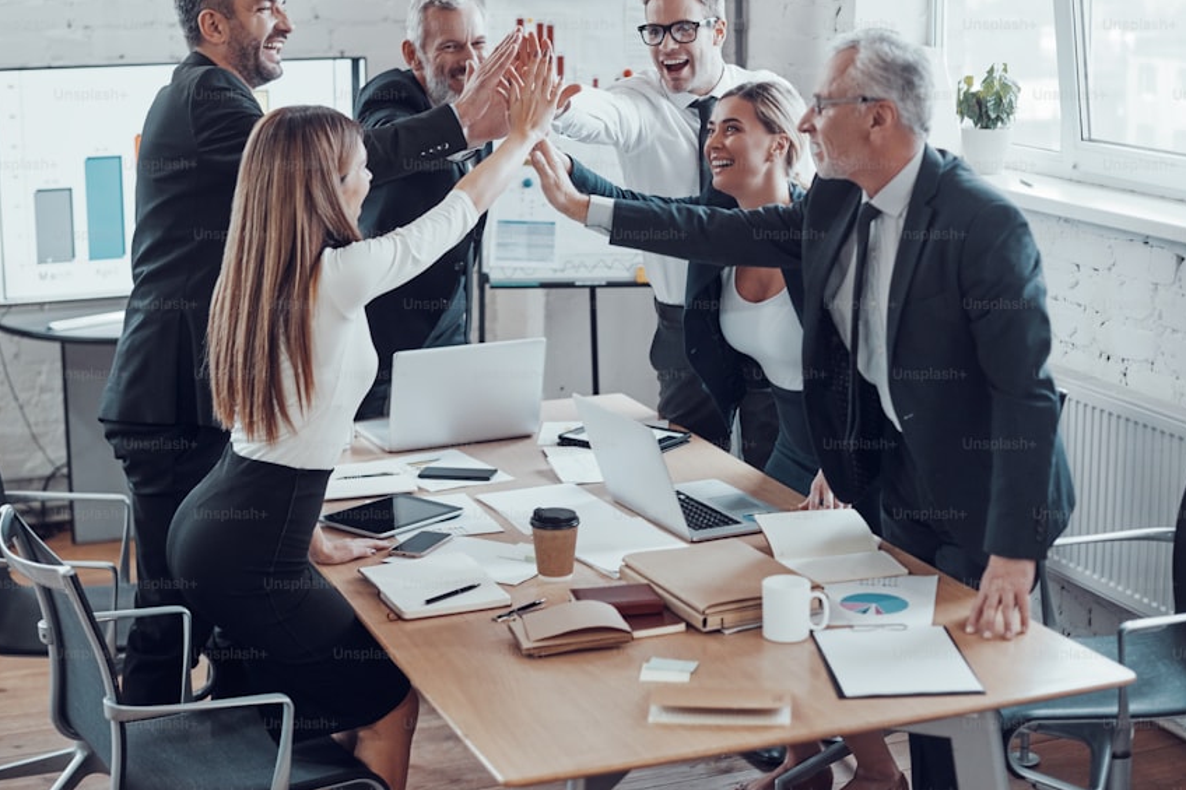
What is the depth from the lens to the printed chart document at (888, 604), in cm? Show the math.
Edges: (824, 592), (936, 590)
True size across the line of sight ≈ 17.0 cm
Size in the image = √((936 - 824)² + (592 - 590)²) = 112 px
Focal length ≈ 1430 px
Distance = focal length · true size / size in the image = 1430 · 17.0 / 112 = 217.1 cm
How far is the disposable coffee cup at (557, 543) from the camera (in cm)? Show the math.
Edges: (554, 507), (554, 580)
True size across the line of sight ≈ 11.7 cm
Size in the image = 580 - 507 = 73 px
Distance = focal length · true size / size in the image = 1430 · 11.7 / 73 = 229.2 cm
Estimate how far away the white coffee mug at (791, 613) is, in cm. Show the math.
Edges: (789, 573), (789, 644)
True size across the line of sight ≈ 10.1 cm
Size in the image = 644 - 573 = 71 px
Distance = focal length · true size / size in the image = 1430 · 10.1 / 71 = 203.4 cm
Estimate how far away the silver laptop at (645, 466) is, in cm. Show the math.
Edges: (575, 404), (759, 530)
True size across the line of sight ≈ 40.2 cm
Size in the image = √((759 - 575)² + (530 - 404)²) = 223 px
Distance = focal length · true size / size in the image = 1430 · 40.2 / 223 = 257.8 cm
